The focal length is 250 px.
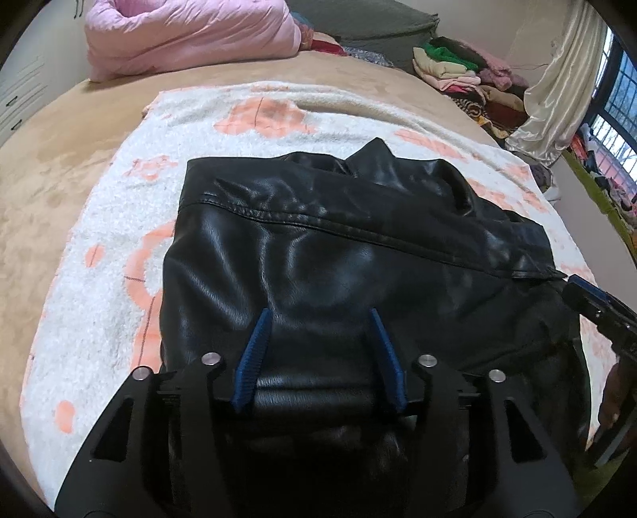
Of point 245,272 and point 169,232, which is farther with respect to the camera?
point 169,232

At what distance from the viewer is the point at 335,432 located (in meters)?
0.089

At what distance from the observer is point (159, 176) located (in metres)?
0.202

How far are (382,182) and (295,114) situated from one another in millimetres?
181

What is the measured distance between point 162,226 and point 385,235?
0.553ft

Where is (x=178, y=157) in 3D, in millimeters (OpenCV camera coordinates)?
(-154, -107, 227)

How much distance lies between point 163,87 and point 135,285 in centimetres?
54.0

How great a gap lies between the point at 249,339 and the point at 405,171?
0.280m

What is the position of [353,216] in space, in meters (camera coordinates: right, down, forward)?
(0.022, -0.024, 0.152)

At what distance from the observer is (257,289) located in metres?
0.120

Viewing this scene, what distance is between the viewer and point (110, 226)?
0.156 meters

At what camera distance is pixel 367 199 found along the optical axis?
0.533 feet

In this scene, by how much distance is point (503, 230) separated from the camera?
0.665 ft

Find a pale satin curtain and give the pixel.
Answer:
[557,92]

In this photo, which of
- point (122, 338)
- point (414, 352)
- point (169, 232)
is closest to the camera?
point (414, 352)

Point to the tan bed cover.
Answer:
[60, 167]

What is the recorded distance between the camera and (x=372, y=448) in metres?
0.086

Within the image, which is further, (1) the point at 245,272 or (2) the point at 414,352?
(1) the point at 245,272

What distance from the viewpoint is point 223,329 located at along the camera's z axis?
105 millimetres

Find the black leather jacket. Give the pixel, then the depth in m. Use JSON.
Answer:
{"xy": [319, 247], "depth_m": 0.139}
